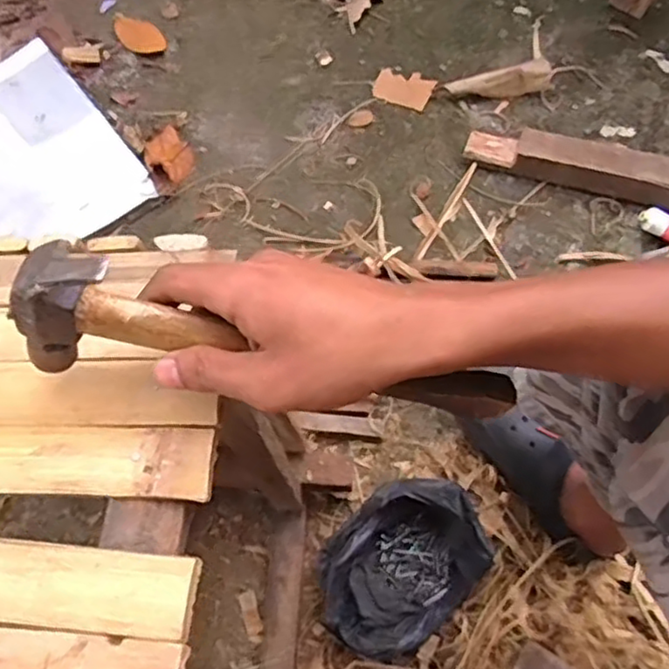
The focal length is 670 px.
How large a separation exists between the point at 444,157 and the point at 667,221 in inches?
13.57

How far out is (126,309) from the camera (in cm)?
30.9

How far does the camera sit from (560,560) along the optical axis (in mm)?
808

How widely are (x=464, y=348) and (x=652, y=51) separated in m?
1.100

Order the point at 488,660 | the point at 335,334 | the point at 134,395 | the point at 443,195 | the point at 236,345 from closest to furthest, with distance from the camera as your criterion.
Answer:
the point at 335,334 → the point at 236,345 → the point at 134,395 → the point at 488,660 → the point at 443,195

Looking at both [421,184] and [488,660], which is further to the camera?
[421,184]

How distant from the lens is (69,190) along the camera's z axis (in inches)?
40.18

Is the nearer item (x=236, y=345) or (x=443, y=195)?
(x=236, y=345)

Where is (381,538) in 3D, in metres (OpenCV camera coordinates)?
(0.055, 0.240, 0.795)

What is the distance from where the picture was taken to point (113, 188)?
3.347 ft

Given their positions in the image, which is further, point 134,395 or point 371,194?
point 371,194

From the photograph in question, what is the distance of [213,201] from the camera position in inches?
40.18

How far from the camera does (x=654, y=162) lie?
977mm

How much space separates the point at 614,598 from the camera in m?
0.796

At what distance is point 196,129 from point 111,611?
0.903m

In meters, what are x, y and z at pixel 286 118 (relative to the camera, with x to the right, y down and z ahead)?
(-0.079, -0.352, 1.083)

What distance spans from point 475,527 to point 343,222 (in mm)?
484

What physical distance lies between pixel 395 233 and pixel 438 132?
0.206 metres

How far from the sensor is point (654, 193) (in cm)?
97.2

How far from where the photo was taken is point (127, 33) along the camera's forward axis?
3.866 feet

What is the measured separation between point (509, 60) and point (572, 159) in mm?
257

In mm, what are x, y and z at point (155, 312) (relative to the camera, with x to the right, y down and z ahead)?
(-83, -10, 310)

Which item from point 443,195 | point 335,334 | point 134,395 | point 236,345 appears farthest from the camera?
point 443,195
